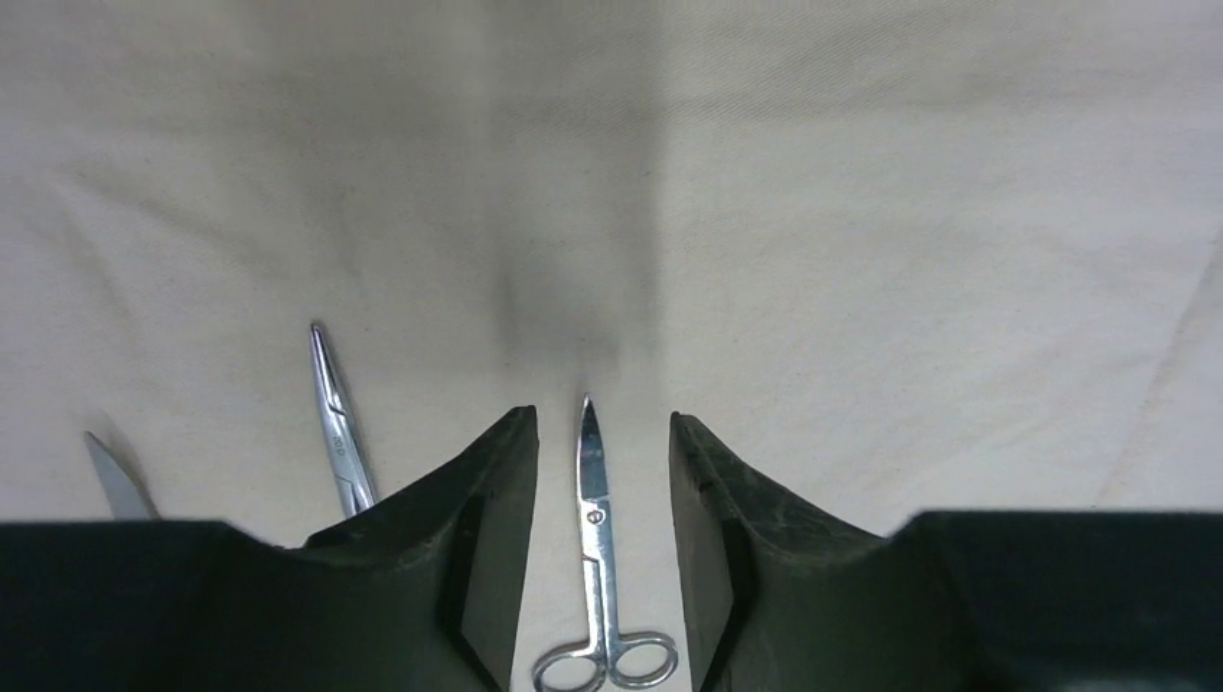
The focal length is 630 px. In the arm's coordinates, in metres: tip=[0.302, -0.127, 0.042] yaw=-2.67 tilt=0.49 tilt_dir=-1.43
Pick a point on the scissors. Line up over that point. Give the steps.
Scissors: at (605, 648)
Going straight down, the gripper lands at: (587, 381)
Offset right in the picture: about 0.005 m
Offset up in the picture: about -0.109 m
Picture right, in the arm's axes = (cos(yaw), sin(yaw)) = (cos(-2.67), sin(-2.67)) = (-0.891, -0.454)
Picture up, in the arm's axes = (-sin(yaw), cos(yaw)) = (0.454, -0.891)
Move = offset right * picture right + offset up * picture up = 0.005 * (-0.891, -0.454) + (-0.109) * (0.454, -0.891) = (-0.054, 0.095) m
Target = tip + move = (0.302, -0.127) + (-0.054, 0.095) = (0.248, -0.032) m
Length of the move = sqrt((-0.054)^2 + 0.095^2) = 0.109 m
Lined up before the move (within 0.02 m)? 0.109 >= 0.02, so no
